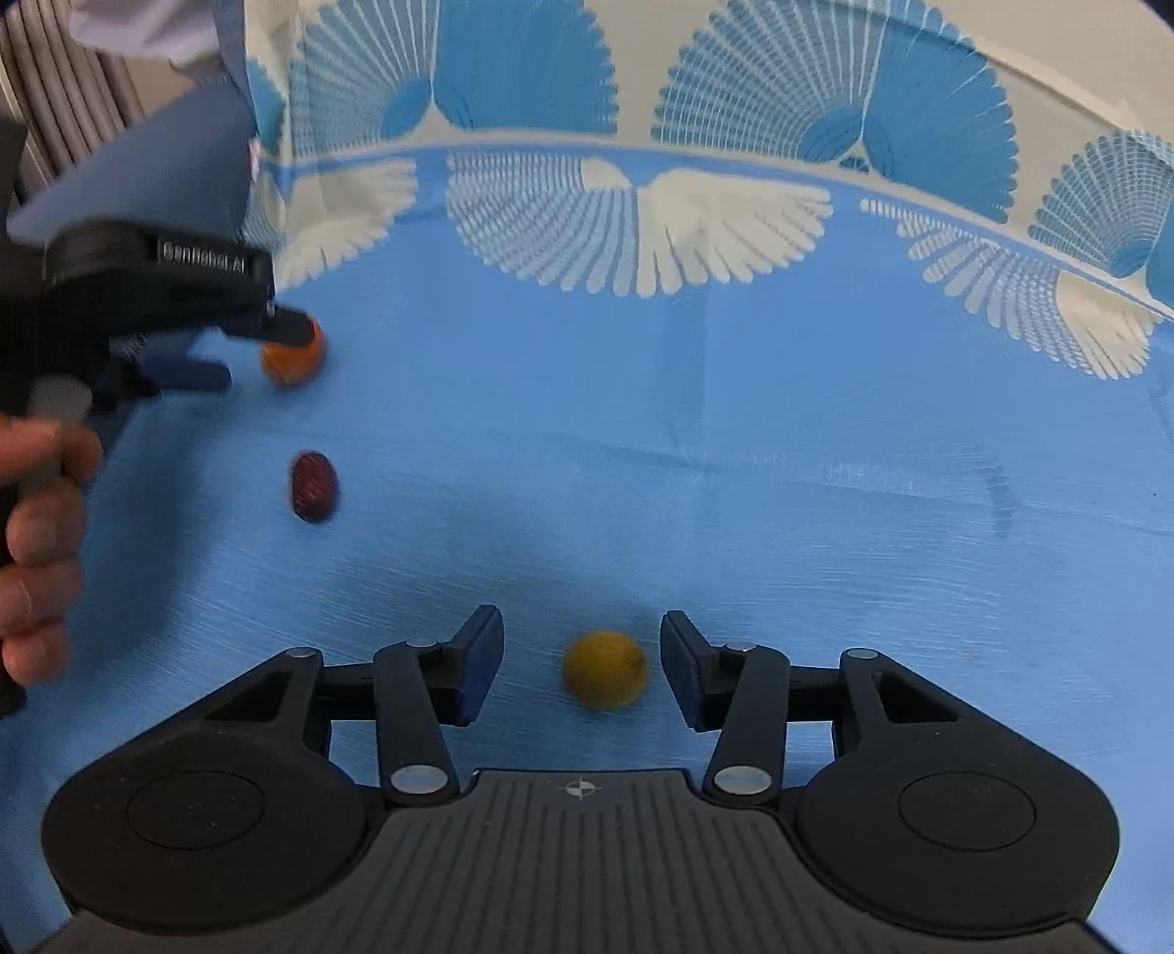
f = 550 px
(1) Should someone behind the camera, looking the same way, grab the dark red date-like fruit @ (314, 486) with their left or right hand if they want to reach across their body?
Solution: Right
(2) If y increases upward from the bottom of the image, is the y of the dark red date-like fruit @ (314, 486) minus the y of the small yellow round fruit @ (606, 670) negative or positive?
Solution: Positive
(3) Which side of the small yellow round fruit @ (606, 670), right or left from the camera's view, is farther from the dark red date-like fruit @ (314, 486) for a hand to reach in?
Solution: Right
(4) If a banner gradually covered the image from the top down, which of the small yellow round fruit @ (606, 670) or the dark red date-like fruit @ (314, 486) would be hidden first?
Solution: The dark red date-like fruit
